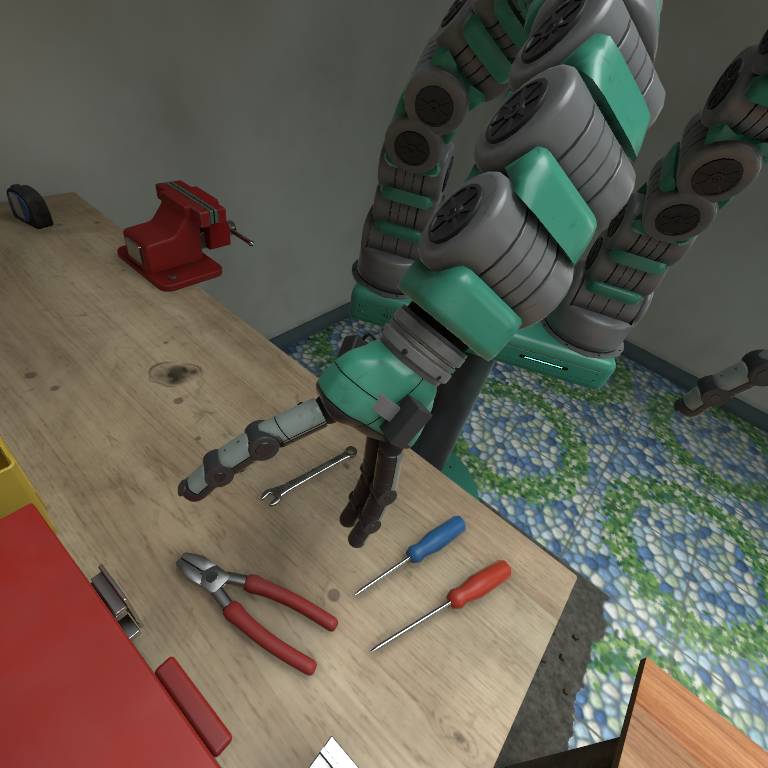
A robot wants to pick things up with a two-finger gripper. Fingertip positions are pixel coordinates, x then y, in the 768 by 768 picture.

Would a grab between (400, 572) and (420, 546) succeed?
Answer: No

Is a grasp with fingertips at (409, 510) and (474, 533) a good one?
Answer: No

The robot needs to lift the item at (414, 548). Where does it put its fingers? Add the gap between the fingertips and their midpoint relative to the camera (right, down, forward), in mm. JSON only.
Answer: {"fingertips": [[400, 544], [422, 574]], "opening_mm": 41, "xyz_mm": [31, 201, 482]}

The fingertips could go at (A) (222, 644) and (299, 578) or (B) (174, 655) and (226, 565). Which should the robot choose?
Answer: A

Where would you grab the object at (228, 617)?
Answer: [[226, 640], [271, 573]]

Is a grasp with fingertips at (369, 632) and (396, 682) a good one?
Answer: No

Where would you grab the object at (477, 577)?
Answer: [[445, 581], [464, 621]]

